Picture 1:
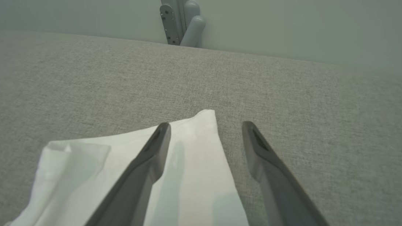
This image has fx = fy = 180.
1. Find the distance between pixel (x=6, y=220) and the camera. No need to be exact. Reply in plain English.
Pixel (x=6, y=220) sits 113 mm from the camera.
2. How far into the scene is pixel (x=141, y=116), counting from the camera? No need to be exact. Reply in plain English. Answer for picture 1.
In camera coordinates, pixel (x=141, y=116) has a depth of 158 mm.
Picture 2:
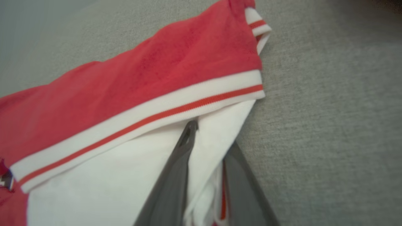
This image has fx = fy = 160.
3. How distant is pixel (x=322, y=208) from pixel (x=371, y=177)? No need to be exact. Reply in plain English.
The Euclidean distance from pixel (x=371, y=177) to pixel (x=322, y=208) measures 26 mm.
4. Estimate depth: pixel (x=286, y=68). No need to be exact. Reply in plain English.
In this image, the depth of pixel (x=286, y=68) is roughly 95 mm.
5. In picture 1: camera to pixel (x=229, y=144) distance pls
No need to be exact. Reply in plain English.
The camera sees pixel (x=229, y=144) at a depth of 144 mm.
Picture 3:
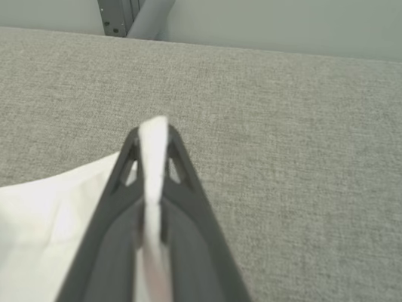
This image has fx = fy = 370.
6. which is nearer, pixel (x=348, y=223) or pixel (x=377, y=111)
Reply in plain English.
Checking pixel (x=348, y=223) against pixel (x=377, y=111), the one with less depth is pixel (x=348, y=223).
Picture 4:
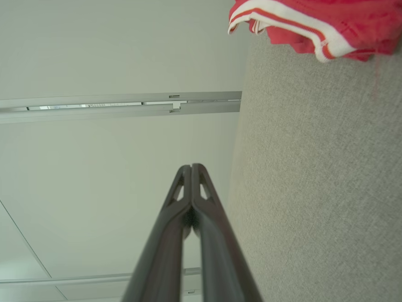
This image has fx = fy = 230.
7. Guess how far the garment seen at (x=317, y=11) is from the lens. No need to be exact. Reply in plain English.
In this image, the depth of the garment seen at (x=317, y=11) is roughly 131 mm.
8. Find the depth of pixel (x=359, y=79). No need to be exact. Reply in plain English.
The scene depth at pixel (x=359, y=79) is 155 mm.
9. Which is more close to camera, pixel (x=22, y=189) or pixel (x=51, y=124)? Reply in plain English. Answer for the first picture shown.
Of pixel (x=22, y=189) and pixel (x=51, y=124), the camera is closer to pixel (x=22, y=189).
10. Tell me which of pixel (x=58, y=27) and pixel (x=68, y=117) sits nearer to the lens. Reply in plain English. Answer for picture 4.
The nearer to the camera, of pixel (x=58, y=27) and pixel (x=68, y=117), is pixel (x=58, y=27).
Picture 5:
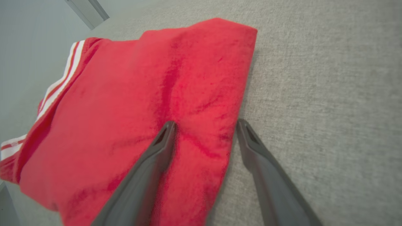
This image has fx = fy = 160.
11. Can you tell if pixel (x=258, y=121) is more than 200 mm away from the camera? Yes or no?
No.
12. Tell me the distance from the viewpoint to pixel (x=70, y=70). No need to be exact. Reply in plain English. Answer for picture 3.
The distance between the camera and pixel (x=70, y=70) comes out to 232 mm.
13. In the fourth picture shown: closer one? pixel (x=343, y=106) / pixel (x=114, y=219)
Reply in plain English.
Looking at pixel (x=343, y=106) and pixel (x=114, y=219), what sits nearer the lens is pixel (x=343, y=106).
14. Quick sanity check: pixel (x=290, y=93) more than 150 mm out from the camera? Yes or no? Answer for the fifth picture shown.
No.
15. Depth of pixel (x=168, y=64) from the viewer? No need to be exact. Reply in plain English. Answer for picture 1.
Along the camera's viewing axis, pixel (x=168, y=64) is 198 mm out.
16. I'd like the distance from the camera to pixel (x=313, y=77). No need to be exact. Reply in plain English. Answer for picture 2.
The photo places pixel (x=313, y=77) at a depth of 89 mm.
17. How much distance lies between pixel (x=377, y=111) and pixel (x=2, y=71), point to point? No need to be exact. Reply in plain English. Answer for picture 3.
Between pixel (x=377, y=111) and pixel (x=2, y=71), the distance is 232 mm.
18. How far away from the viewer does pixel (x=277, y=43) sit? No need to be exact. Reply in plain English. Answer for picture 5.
Pixel (x=277, y=43) sits 117 mm from the camera.
